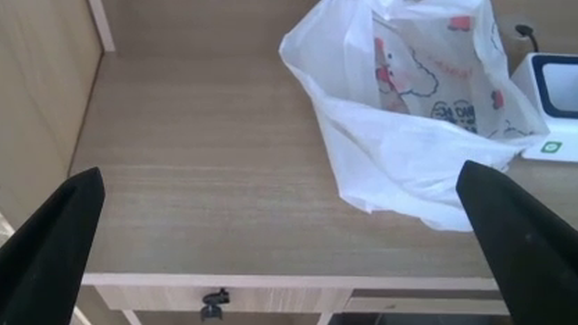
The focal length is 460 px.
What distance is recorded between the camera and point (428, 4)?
580 mm

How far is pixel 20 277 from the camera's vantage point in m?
0.08

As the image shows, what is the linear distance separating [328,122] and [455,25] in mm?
233

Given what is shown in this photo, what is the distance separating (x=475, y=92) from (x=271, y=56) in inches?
9.84

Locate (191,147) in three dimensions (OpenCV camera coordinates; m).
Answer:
(-0.111, -0.015, 0.515)

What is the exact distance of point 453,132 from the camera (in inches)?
16.71

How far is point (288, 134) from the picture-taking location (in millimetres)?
540

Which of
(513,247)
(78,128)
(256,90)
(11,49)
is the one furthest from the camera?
(256,90)

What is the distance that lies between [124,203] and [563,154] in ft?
1.54

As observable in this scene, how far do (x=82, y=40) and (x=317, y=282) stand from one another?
37.9cm

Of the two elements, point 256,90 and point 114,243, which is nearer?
point 114,243

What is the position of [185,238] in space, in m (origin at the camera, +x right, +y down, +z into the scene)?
(-0.102, 0.074, 0.444)

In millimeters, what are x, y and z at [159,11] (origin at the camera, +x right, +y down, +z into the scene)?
(-186, -213, 664)

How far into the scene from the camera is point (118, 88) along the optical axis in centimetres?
56.2

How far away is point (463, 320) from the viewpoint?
3.718 ft

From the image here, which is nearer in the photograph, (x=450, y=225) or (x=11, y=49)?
(x=11, y=49)

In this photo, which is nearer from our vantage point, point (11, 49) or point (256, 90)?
point (11, 49)

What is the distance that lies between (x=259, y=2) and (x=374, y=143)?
13.76 inches

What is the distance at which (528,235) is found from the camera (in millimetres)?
104

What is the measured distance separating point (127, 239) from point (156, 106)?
18.1 cm

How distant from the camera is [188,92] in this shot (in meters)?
0.57

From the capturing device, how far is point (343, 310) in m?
0.56

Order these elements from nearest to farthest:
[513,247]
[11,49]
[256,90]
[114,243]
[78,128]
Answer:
[513,247] < [11,49] < [114,243] < [78,128] < [256,90]
